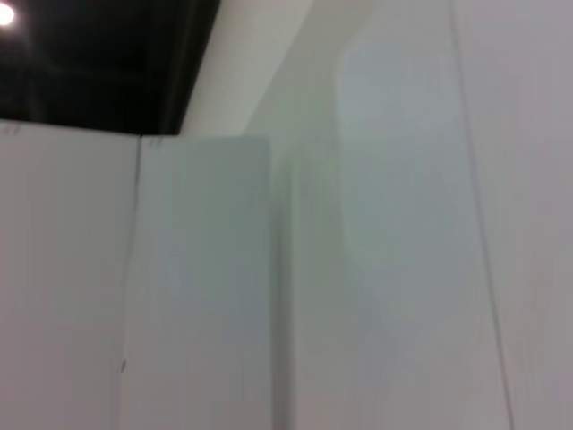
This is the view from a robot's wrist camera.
proximity winner point <528, 167> vs point <91, 271>:
point <528, 167>
point <495, 139> observed depth (millimeters):
609
deeper of point <538, 259> and point <307, 327>:
point <307, 327>
farther from viewpoint point <269, 292> vs point <58, 87>:
point <58, 87>
